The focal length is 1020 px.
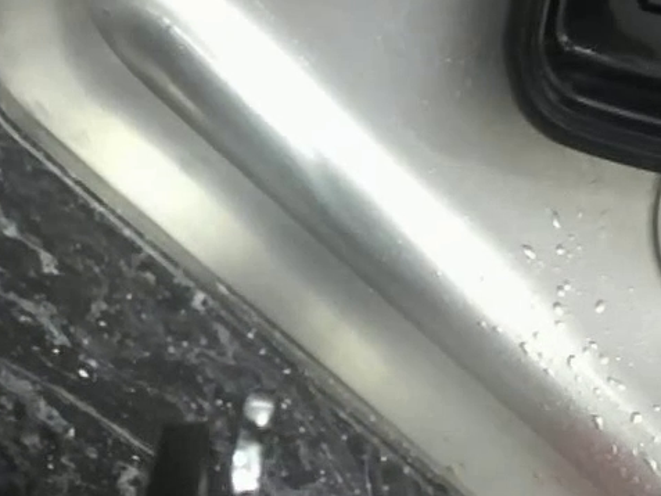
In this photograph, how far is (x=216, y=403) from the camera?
261 millimetres

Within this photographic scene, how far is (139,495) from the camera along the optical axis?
0.893 feet

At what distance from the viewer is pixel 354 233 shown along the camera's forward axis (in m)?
0.367

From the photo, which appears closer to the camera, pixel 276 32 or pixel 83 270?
pixel 83 270

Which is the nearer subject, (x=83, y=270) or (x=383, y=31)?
(x=83, y=270)

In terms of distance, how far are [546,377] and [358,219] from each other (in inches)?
3.92

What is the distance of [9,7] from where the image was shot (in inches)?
10.52

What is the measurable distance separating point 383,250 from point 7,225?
0.516 ft

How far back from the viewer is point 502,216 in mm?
385

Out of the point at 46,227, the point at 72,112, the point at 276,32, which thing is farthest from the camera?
the point at 276,32

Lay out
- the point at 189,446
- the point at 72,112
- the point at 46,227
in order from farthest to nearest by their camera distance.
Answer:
the point at 72,112, the point at 46,227, the point at 189,446

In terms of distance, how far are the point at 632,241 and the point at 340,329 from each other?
0.474 ft

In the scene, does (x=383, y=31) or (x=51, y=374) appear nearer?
(x=51, y=374)

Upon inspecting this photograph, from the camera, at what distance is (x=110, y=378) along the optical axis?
0.261m

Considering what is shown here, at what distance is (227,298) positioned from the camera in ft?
0.849

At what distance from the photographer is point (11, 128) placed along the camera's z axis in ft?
0.795

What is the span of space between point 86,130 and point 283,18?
0.358 ft

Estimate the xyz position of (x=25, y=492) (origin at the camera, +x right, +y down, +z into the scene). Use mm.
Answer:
(-84, 67, 274)

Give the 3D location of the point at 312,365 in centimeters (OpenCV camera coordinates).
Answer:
(-0.5, 3.1, 26.7)

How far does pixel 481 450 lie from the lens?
12.48 inches

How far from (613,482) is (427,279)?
4.49 inches

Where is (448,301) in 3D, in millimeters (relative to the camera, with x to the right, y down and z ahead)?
(44, 20, 380)

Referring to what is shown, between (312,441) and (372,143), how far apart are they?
0.140 metres
